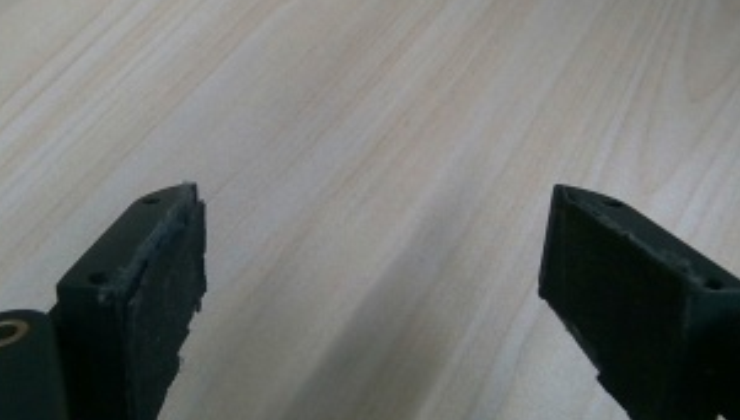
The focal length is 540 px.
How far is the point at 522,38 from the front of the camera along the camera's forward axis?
0.570 feet

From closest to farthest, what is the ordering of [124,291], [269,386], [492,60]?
[124,291]
[269,386]
[492,60]

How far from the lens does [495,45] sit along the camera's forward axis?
17.1 centimetres

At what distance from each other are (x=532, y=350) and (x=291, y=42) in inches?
4.29

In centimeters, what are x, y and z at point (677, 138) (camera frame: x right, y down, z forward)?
(9.3, -2.2, 17.0)

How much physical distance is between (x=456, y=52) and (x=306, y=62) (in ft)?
0.155

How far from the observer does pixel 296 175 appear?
144mm

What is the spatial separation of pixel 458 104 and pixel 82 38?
0.113m

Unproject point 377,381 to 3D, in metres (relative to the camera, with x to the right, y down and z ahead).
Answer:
(0.001, 0.041, 0.129)

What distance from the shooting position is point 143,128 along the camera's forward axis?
141 millimetres

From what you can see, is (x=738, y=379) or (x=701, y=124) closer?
(x=738, y=379)

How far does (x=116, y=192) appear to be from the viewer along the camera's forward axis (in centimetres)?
13.4

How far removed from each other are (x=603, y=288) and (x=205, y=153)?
0.334 feet

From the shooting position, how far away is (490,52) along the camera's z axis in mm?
170

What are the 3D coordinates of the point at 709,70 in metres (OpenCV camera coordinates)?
(0.111, -0.046, 0.182)

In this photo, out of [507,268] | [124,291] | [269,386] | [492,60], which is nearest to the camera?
[124,291]

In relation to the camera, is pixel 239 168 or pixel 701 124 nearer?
pixel 239 168

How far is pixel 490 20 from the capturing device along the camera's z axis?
174 millimetres

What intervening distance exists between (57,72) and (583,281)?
0.468 feet

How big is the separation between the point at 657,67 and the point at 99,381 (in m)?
0.183

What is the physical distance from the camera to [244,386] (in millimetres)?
124

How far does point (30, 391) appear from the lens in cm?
5.4

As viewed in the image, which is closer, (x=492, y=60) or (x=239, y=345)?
(x=239, y=345)
